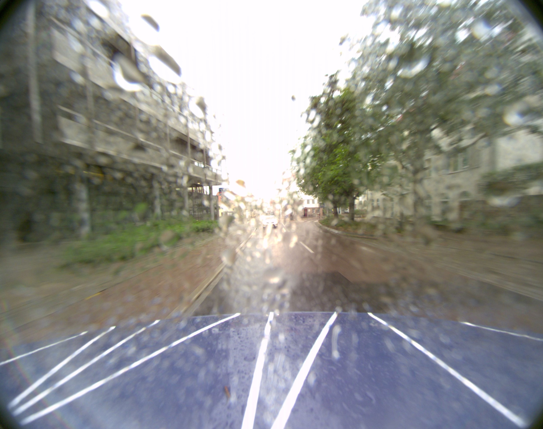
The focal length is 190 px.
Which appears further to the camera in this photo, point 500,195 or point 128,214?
point 128,214

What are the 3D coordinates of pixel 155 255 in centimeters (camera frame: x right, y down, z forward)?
(-419, 139, 681)

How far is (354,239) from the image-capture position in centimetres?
1073

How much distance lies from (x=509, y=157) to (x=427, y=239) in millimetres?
8349

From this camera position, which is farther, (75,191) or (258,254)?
(75,191)

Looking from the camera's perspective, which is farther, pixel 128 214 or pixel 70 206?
pixel 128 214

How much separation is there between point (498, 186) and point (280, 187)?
56.8 m

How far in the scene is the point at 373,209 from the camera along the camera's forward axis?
28.1 metres

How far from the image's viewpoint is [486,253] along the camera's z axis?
256 inches

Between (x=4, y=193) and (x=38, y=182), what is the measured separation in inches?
57.0

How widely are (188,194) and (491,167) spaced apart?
25.0 meters

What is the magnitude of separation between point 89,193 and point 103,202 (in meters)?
1.16

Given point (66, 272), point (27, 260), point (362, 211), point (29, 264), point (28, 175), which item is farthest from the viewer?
point (362, 211)

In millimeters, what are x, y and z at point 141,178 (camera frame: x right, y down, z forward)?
(-11912, -3495, 17351)

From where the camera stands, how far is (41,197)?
32.5 feet

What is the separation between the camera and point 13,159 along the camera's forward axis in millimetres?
9487

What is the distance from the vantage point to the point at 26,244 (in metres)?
9.64

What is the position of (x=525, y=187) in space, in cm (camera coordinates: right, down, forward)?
(1259, -143, 950)

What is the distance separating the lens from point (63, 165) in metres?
11.0

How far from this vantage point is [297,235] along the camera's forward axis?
13162 mm

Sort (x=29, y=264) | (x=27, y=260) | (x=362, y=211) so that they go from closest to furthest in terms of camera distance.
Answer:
(x=29, y=264), (x=27, y=260), (x=362, y=211)

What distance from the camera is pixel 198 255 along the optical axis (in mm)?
7872

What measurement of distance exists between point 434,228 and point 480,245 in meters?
5.32
